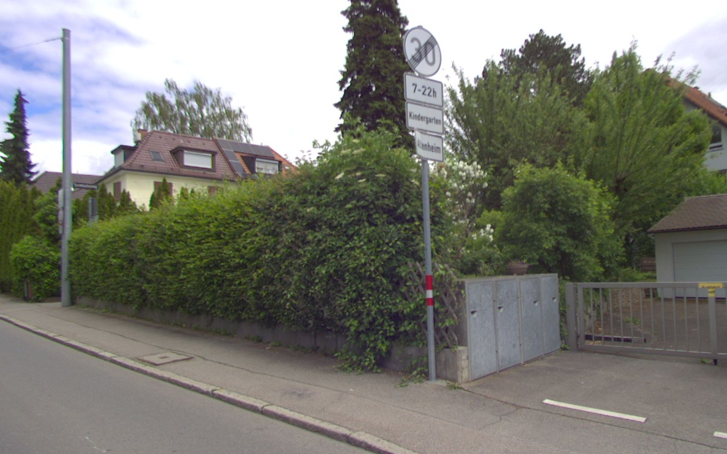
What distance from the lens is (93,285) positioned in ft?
50.0

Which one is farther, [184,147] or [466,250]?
[184,147]

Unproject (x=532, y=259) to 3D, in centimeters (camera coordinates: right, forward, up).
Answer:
(311, 898, -58)

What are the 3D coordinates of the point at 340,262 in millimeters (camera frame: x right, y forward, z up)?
(-295, 6708, -469)

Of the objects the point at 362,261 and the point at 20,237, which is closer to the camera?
the point at 362,261

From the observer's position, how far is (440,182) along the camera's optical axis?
711 centimetres

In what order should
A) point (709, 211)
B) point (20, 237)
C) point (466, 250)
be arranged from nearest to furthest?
point (466, 250) < point (709, 211) < point (20, 237)

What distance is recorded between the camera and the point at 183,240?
10.3 metres

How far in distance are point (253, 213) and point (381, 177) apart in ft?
9.49

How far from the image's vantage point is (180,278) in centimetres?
1061

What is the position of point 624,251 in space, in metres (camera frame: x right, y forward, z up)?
(6.30, 11.61, -0.57)

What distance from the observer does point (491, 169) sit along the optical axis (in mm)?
8784

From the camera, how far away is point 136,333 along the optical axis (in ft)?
35.7

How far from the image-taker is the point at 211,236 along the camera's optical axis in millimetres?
9670

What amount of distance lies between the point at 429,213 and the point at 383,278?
113cm

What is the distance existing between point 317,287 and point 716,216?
16.3 meters

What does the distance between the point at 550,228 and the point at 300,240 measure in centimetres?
472

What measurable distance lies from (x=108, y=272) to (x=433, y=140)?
11.2m

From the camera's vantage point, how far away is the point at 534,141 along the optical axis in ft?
47.3

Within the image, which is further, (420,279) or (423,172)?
(423,172)

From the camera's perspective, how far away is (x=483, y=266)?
848 cm

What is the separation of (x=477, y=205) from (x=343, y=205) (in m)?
2.77

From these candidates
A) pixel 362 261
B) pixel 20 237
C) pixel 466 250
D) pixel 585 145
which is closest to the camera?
pixel 362 261
